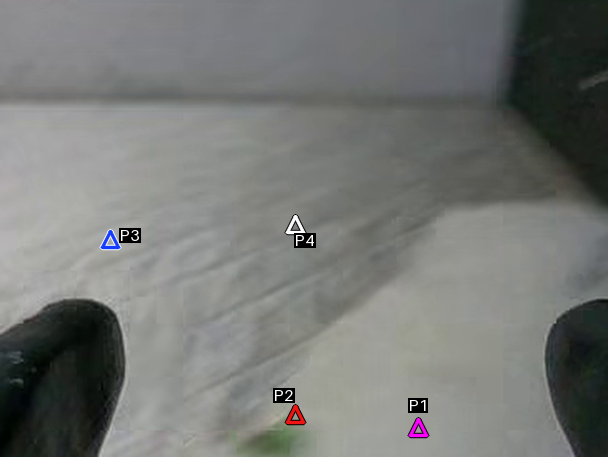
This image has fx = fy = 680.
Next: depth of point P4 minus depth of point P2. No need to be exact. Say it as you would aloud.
fifty-two centimetres

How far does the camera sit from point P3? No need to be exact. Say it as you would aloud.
eighty-nine centimetres

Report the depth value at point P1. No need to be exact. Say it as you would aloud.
thirty-eight centimetres

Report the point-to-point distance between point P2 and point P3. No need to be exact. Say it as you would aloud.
fifty-five centimetres

